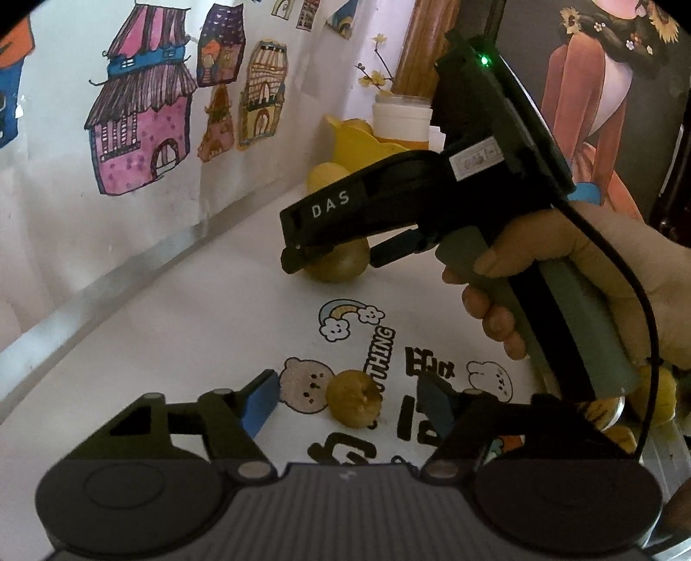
Could a parallel gripper set to 0.06 m close around the brown fruit @ <353, 398>?

yes

How far does the camera sit from the brown fruit @ <353, 398> in meters?

0.147 m

